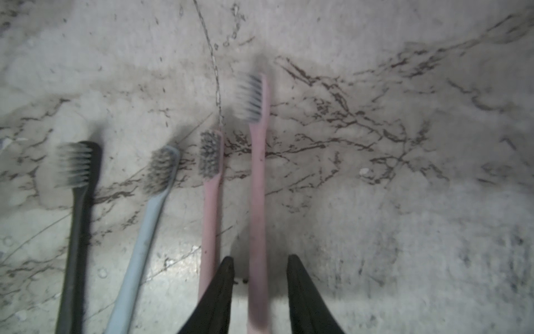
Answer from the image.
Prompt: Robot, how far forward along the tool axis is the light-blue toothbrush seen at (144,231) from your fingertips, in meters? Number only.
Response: 0.009

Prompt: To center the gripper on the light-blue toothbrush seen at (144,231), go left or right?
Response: left

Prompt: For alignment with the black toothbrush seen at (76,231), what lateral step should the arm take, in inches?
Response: left 3.8

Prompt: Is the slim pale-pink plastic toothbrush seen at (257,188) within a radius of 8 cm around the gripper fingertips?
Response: Yep

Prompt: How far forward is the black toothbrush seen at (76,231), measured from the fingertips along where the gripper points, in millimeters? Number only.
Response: 8

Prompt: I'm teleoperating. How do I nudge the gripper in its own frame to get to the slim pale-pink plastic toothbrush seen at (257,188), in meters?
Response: left 0.002, up 0.037, forward 0.013

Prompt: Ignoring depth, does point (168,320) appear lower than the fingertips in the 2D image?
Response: Yep

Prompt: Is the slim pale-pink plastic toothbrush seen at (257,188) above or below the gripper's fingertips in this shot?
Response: Above

